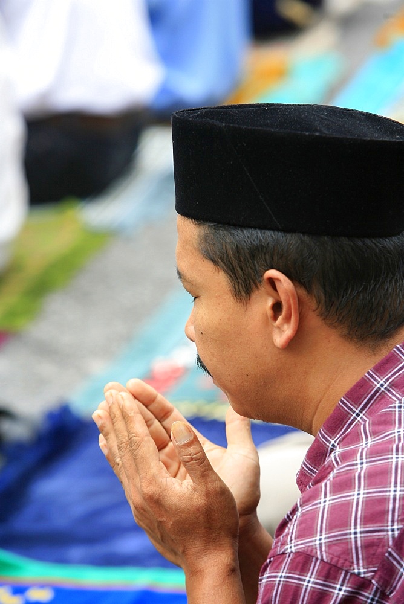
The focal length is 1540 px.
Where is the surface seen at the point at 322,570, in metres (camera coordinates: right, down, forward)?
(0.15, 0.34, 1.95)

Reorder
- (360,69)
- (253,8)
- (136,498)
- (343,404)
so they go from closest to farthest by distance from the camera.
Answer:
(343,404)
(136,498)
(360,69)
(253,8)

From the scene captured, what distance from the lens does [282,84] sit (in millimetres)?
12867

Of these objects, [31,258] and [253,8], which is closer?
[31,258]

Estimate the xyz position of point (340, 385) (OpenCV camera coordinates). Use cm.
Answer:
(22, 13, 246)

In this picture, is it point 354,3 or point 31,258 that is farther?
point 354,3

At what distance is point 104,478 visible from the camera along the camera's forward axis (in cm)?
579

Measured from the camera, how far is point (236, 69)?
44.6 ft

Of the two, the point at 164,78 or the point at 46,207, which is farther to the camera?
the point at 164,78

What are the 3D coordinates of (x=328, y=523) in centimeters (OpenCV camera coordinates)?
(16, 29, 198)

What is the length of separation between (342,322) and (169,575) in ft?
8.01

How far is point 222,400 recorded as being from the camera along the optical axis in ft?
21.0

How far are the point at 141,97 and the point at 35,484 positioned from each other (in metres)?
5.38

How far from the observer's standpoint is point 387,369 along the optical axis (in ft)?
7.53

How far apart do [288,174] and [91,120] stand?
27.5 feet

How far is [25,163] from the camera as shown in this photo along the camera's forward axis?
1056 cm

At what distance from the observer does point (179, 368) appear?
272 inches

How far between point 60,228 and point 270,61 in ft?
16.6

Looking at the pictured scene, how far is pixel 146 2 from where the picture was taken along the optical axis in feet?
39.9

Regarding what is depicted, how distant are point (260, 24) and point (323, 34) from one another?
103cm

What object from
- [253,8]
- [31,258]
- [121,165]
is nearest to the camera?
[31,258]

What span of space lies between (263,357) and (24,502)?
3199 mm

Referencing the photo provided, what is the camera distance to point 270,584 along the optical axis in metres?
2.06
